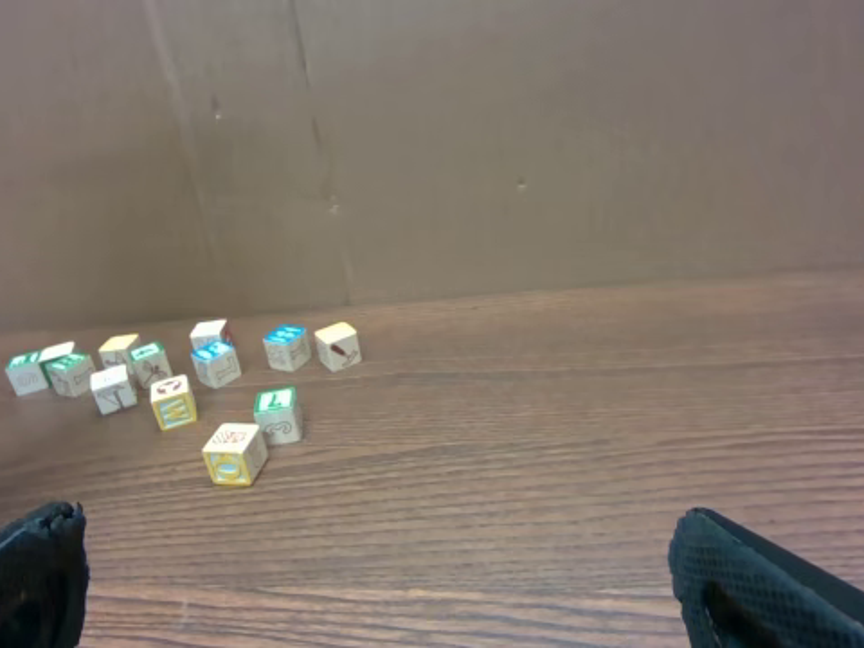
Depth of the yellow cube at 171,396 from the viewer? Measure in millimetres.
471 mm
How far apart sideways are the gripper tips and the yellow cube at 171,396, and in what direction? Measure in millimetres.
left 180 mm
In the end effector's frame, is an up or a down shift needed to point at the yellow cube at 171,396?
down
